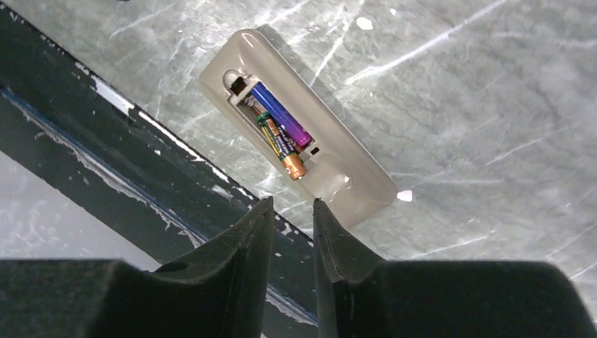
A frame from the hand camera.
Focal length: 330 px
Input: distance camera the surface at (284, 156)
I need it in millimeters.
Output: 185 millimeters
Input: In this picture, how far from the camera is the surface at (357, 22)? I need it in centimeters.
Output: 17.2 centimeters
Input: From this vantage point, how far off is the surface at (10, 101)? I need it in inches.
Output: 9.8 inches
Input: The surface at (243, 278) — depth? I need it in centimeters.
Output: 8.5 centimeters
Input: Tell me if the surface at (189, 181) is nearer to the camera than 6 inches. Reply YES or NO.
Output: NO
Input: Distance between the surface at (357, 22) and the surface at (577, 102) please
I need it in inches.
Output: 4.7 inches
